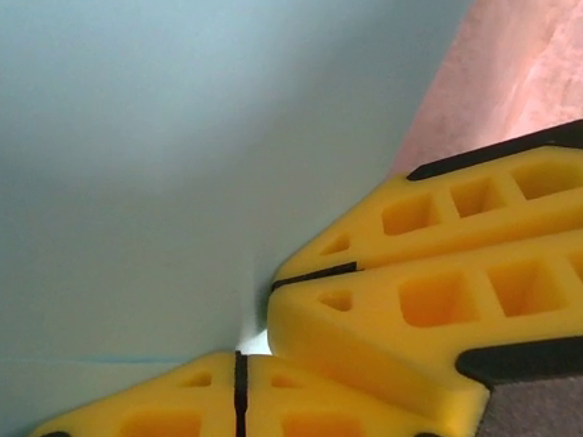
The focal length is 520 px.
(1) How far away from the viewer does the paper at (129, 94) sit? Give it in m. Format: JSON
Solution: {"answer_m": 0.064}
(2) The paper at (129, 94) — how much sideways and how much up or down to line up? Give it in m. Format: JSON Use signs: + is right and down.
Solution: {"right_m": -0.014, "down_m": -0.055}
